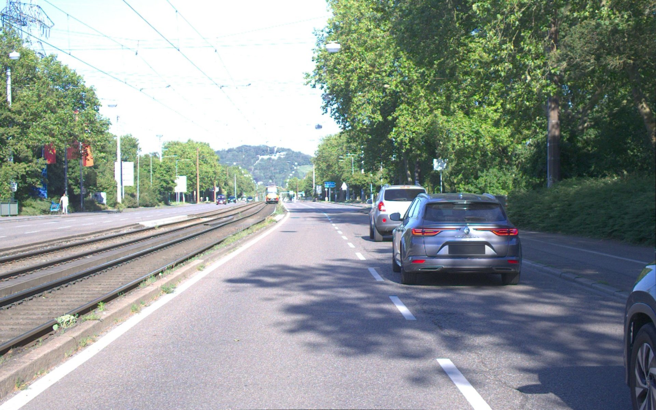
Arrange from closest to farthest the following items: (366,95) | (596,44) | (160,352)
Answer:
(160,352) < (596,44) < (366,95)

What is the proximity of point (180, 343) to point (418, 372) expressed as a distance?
9.25ft

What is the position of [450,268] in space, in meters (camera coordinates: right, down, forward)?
(1.78, 0.96, 16.78)

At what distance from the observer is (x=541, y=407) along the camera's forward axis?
817cm

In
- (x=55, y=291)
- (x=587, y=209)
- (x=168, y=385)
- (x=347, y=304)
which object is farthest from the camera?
(x=587, y=209)

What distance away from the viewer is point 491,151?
76.9 metres

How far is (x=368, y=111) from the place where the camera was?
79.8m

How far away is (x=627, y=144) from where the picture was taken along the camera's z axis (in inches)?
1565

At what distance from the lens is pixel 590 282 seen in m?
18.7

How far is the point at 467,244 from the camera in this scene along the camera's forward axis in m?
16.8

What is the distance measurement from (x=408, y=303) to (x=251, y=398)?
7.21 m

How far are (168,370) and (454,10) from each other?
37164 mm

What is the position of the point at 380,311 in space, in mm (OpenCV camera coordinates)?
(684, 1361, 14541)

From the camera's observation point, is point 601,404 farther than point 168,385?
No

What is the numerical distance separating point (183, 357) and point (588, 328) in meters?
4.77

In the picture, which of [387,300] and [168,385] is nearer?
[168,385]

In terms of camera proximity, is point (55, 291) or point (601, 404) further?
point (55, 291)

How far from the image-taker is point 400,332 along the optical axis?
12.3 meters

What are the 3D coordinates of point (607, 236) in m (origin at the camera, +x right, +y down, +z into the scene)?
(7.83, 1.00, 32.58)

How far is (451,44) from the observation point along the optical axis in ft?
162

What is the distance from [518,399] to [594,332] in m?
4.21

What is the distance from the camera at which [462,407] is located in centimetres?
822

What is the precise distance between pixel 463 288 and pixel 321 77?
61063 mm
